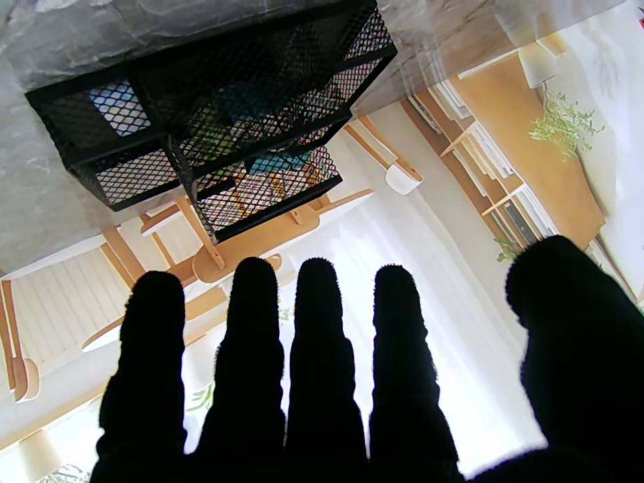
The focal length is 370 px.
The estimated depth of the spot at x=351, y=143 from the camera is 0.554 m.
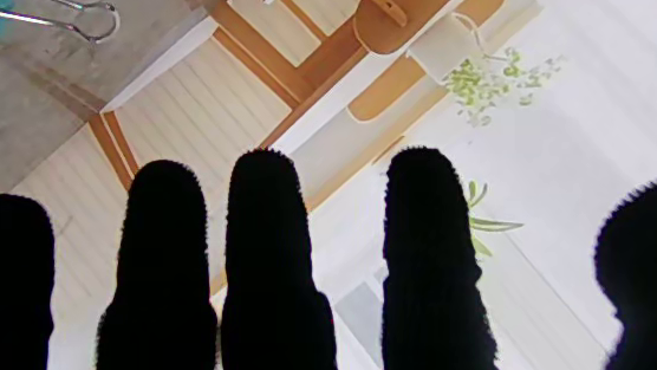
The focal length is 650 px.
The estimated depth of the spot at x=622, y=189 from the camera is 0.459 m.
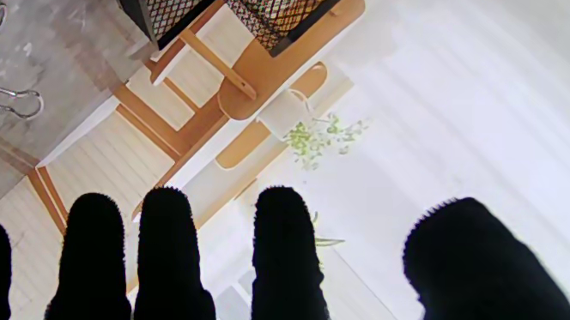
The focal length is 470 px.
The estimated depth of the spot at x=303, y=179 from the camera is 0.492 m.
